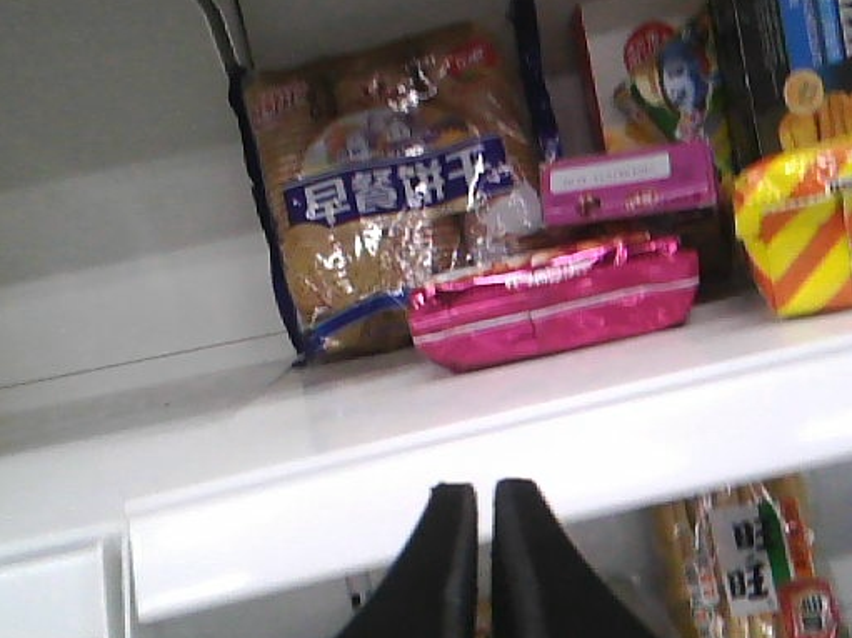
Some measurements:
Determine the left-right offset of the pink packet at column 584, row 295 from the fingertips. In centimeters, please. No need to be exact. Don't use digits.
Five centimetres right

How far does the white shelf lip at column 829, row 388 sit from the gripper fingertips in centimeters? No need to be exact. Don't use digits.
Seventeen centimetres

tcp to the pink packet at column 584, row 295 along the approach axis, how far
In centimeters, please. No need to be exact. Don't use digits.
Twenty-three centimetres

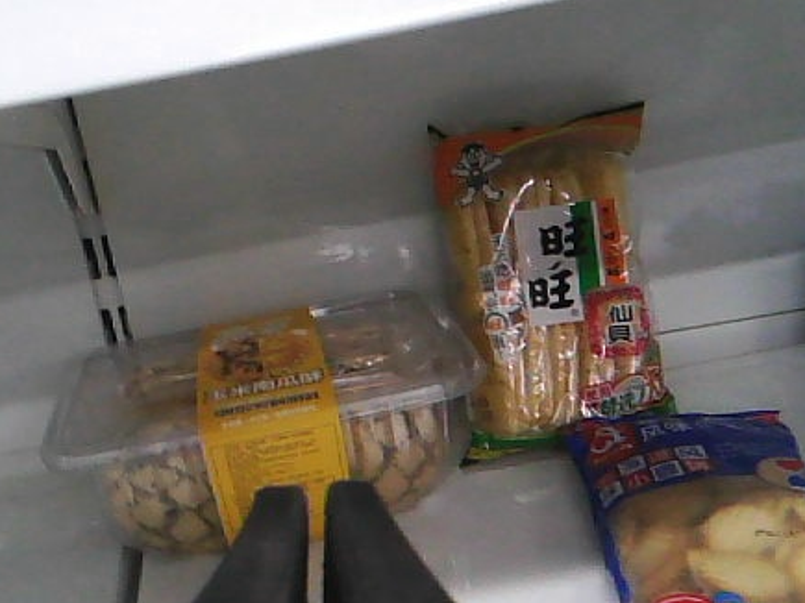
Determine the left-right offset of the blue snack bag at column 750, row 589 from the fingertips. In centimeters, please. No need to be exact. Don't use digits.
Eighteen centimetres right

tcp to the blue snack bag at column 750, row 589 along the approach axis, how far
In centimeters, please. No need to be exact. Don't use digits.
Twenty-one centimetres

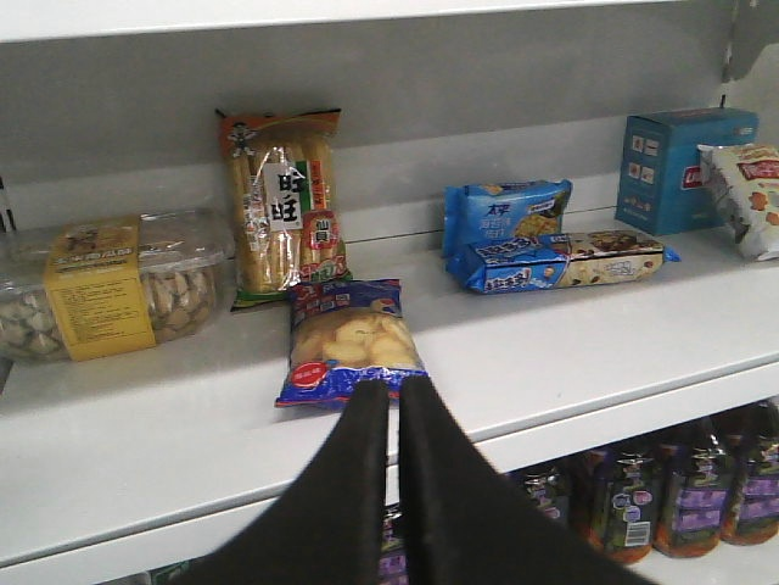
Determine the left-right offset of the white shelf lip at column 46, row 18 from the fingertips. In centimeters, please. No need to be exact. Don't use digits.
Fifteen centimetres left

tcp to the white shelf lip at column 46, row 18 along the approach axis, how far
In centimeters, please. No need to be exact. Don't use digits.
Eighteen centimetres

